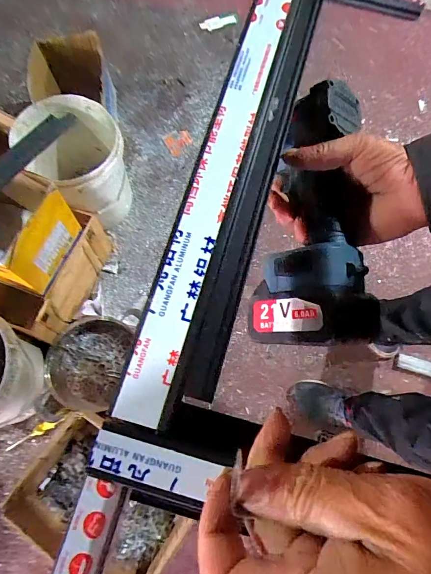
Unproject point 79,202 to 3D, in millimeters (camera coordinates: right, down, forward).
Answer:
(-379, -236, 1032)

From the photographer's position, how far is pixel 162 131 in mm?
1362

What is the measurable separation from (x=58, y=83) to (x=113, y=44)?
0.980 ft

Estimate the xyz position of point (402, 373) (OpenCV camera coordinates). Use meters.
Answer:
(0.577, 0.267, 1.119)

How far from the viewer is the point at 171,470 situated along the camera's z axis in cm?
21.1

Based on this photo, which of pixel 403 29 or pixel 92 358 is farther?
pixel 403 29

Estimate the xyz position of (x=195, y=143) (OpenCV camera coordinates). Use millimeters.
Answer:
(-73, -517, 1331)

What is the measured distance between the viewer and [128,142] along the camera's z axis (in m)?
1.332

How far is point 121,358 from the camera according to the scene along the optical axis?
110.6 centimetres

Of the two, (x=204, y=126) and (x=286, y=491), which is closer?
(x=286, y=491)

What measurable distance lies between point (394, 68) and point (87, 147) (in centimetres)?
131.4

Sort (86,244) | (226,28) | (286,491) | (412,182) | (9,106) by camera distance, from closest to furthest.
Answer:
1. (286,491)
2. (412,182)
3. (86,244)
4. (9,106)
5. (226,28)

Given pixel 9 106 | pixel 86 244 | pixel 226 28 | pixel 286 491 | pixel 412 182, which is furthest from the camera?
pixel 226 28

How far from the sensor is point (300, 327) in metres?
0.328

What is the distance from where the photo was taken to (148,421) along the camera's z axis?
22.0 centimetres

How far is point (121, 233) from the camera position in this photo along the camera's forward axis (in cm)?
123.8

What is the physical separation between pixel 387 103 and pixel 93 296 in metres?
1.362

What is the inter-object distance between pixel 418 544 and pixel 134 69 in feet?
5.261

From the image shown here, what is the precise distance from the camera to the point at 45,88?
1.239 metres

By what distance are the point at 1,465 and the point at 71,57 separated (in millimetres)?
1227

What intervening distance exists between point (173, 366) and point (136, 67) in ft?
4.859

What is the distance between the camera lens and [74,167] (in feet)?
4.057
